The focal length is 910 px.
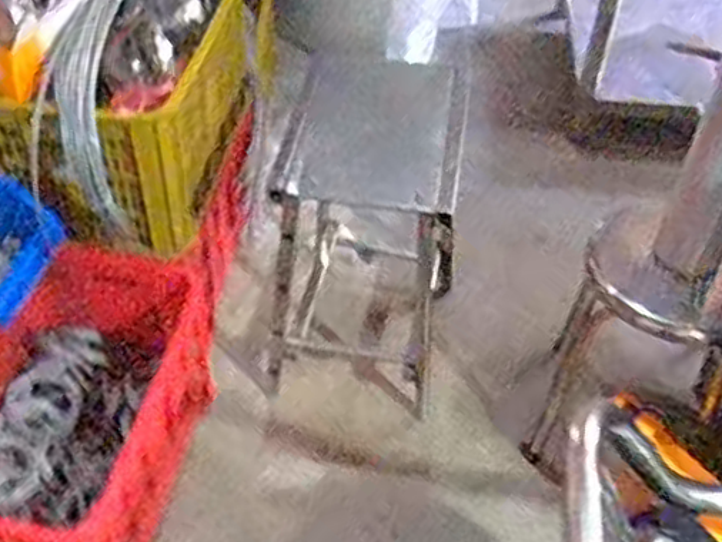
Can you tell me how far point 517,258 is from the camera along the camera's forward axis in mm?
1958

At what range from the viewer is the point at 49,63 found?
143.6cm

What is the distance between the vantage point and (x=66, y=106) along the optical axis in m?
1.418

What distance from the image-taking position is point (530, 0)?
277.1cm

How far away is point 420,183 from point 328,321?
56.6 centimetres

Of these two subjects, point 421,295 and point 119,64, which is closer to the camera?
point 119,64

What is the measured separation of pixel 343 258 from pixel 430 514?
62.8cm

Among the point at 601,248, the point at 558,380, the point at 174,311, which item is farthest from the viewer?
the point at 558,380

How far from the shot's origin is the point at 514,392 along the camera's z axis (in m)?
1.963

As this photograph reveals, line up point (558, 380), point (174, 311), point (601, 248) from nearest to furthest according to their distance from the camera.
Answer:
point (601, 248), point (174, 311), point (558, 380)

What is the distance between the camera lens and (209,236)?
6.009 ft

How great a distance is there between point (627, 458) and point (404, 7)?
2.115 meters

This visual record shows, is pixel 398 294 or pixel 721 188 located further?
pixel 398 294

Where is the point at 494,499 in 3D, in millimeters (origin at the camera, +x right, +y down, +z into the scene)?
(254, 436, 1738)

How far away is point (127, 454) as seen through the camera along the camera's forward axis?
151.2 centimetres

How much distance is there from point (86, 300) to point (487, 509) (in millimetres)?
846

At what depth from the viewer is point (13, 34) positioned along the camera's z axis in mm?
1401

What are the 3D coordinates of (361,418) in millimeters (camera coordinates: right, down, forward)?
(1, 300, 1851)

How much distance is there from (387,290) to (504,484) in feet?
1.607

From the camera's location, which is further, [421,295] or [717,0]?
[717,0]

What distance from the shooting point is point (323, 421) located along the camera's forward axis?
186.3 centimetres

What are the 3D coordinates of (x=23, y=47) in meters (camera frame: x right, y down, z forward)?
(-0.532, -0.352, 1.422)

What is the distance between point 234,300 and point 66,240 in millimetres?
409
